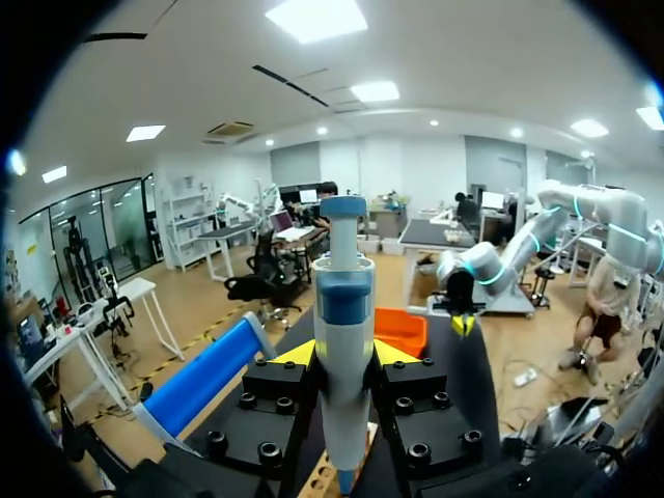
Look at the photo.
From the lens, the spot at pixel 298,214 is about 5.28 m away.
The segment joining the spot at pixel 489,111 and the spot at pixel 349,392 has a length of 4.28 m.
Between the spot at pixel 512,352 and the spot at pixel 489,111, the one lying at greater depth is the spot at pixel 489,111.
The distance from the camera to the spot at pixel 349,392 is 0.09 m.
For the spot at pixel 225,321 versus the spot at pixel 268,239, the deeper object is the spot at pixel 225,321.
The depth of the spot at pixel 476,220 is 4.09 m.
